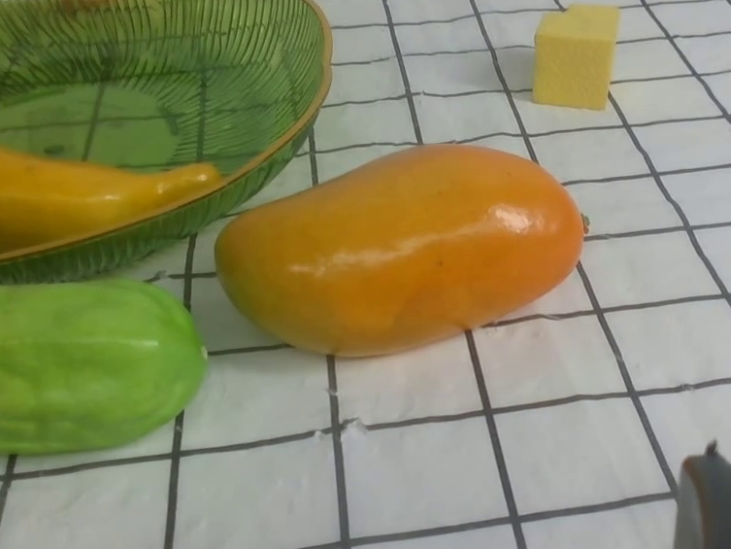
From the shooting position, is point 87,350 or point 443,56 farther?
point 443,56

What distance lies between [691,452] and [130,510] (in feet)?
0.541

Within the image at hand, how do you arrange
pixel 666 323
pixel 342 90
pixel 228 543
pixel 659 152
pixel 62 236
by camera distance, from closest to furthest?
1. pixel 228 543
2. pixel 666 323
3. pixel 62 236
4. pixel 659 152
5. pixel 342 90

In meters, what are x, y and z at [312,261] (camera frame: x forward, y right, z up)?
(0.270, -0.016, 0.004)

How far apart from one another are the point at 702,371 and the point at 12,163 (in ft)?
0.835

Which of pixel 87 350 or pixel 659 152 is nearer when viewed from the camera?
pixel 87 350

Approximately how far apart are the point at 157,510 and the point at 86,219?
120 mm

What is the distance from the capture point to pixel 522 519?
0.243 m

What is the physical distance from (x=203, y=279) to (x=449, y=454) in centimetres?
12.2

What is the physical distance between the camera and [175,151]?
0.406 meters

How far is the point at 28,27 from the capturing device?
466 mm

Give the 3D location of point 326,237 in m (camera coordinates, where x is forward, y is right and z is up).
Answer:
(0.272, -0.012, 0.011)

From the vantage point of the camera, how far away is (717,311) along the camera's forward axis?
0.992 ft

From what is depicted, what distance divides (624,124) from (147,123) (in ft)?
0.727

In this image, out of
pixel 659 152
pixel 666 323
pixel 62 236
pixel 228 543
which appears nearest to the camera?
pixel 228 543

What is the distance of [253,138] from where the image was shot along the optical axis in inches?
15.90

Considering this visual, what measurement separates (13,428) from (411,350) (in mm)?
121

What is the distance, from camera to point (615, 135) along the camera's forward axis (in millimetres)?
396

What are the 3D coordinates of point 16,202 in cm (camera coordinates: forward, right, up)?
(33.0, -12.3, 2.5)

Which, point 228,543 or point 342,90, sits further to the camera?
point 342,90

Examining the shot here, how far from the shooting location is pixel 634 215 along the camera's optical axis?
349 millimetres

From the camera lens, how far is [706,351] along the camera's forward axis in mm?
288

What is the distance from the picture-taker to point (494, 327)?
30.4 centimetres
